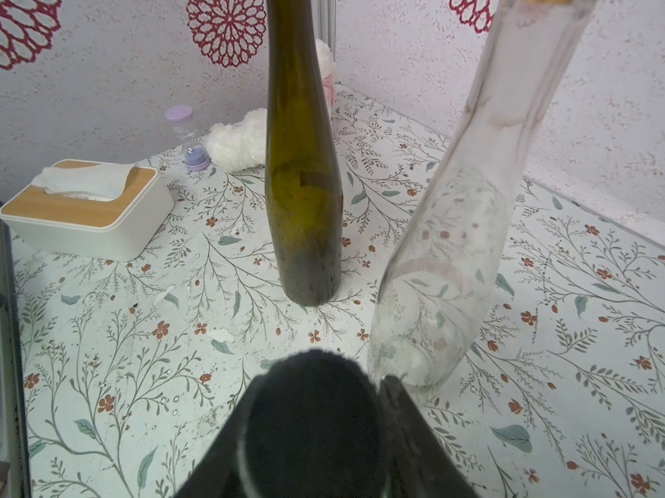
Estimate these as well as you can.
the bottle seen at (303, 179) gripper-relative location	20mm to the left / 5mm up / 177mm forward
